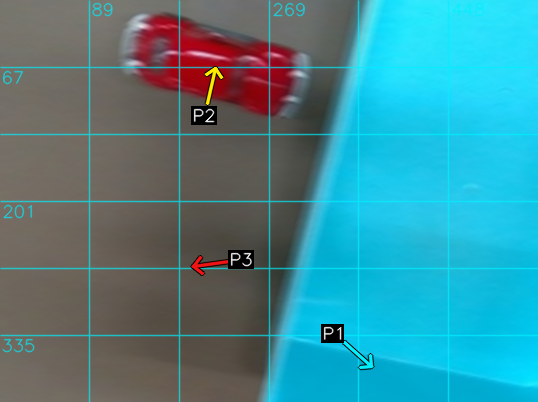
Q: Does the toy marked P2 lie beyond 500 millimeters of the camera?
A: No.
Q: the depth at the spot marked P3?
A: 490 millimeters.
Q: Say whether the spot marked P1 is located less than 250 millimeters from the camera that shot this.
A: No.
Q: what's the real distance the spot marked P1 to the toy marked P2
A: 260 millimeters.
